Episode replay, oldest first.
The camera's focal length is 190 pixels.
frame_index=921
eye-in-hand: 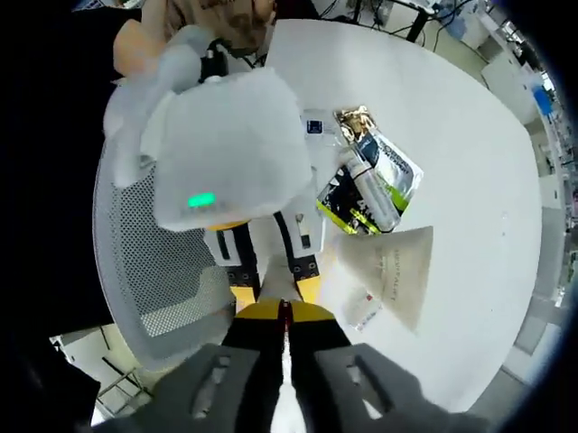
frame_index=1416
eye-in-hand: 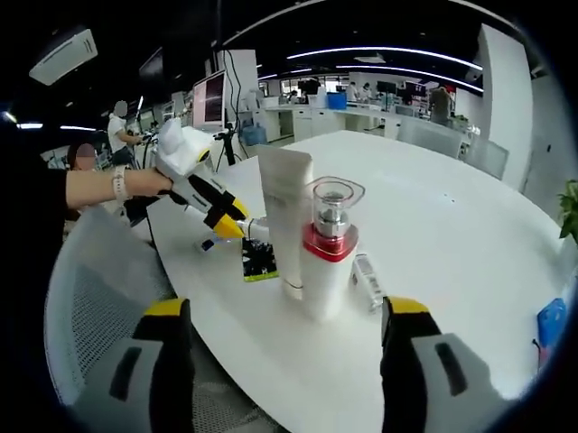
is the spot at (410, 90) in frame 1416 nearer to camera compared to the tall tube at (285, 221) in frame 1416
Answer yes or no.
No
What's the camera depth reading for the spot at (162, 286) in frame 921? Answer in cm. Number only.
20
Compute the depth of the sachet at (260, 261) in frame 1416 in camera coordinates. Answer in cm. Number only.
29
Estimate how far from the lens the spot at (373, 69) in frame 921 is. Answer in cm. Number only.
26
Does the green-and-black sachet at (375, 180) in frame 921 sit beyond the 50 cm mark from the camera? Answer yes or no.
No
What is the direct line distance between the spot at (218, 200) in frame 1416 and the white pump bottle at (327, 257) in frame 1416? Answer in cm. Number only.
22
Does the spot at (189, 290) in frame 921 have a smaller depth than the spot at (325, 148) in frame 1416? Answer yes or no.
Yes
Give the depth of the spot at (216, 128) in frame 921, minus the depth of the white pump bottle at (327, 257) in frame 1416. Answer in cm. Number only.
-8
